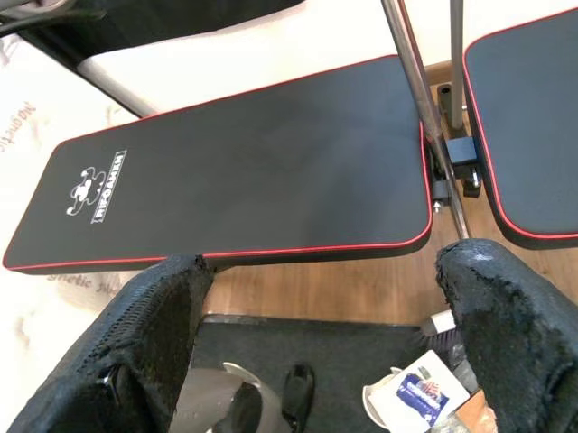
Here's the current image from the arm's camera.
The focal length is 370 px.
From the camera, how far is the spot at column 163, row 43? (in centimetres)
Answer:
99.4
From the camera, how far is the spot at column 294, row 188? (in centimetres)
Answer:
40.5
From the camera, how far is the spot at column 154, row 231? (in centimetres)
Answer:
47.0
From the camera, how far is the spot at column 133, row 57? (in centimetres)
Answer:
104.3
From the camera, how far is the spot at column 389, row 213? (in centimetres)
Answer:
35.4
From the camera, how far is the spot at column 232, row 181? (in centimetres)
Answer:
44.6
